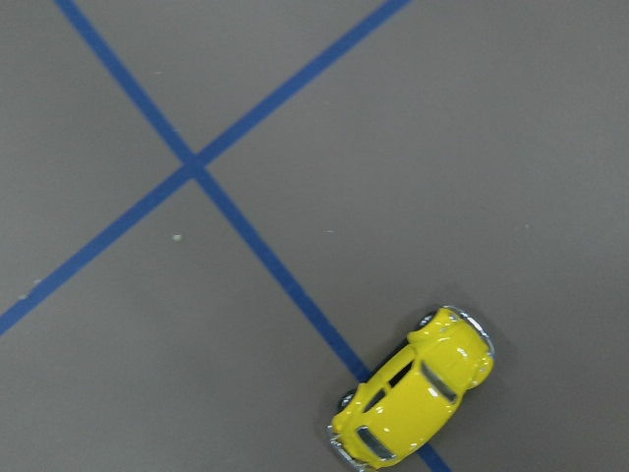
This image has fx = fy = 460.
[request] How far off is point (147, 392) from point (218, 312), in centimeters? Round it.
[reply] 7 cm.
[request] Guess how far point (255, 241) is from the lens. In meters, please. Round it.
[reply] 0.29 m.
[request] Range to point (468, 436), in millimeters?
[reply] 296 mm.
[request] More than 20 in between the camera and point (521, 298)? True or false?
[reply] False.
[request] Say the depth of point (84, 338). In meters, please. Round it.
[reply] 0.29 m.
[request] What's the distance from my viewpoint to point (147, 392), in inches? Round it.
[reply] 12 in.
